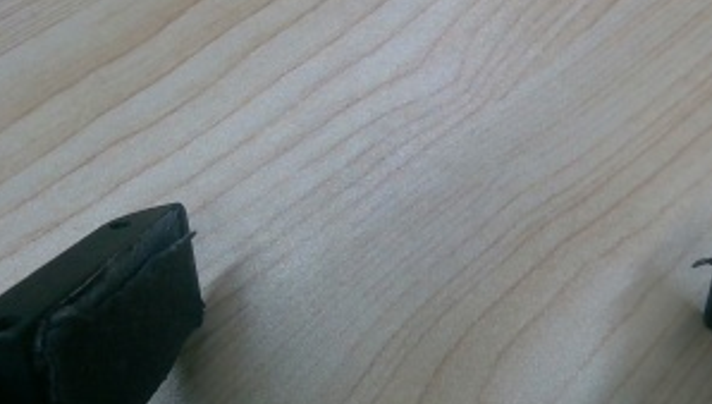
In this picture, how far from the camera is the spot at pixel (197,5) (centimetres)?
about 13.4 cm

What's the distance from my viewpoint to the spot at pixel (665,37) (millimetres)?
about 118 mm

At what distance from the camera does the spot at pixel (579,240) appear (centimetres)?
about 9.8 cm

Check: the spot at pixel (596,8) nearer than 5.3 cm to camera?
no

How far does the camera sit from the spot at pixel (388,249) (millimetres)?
about 101 mm

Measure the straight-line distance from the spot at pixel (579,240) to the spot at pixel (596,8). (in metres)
about 0.062 m

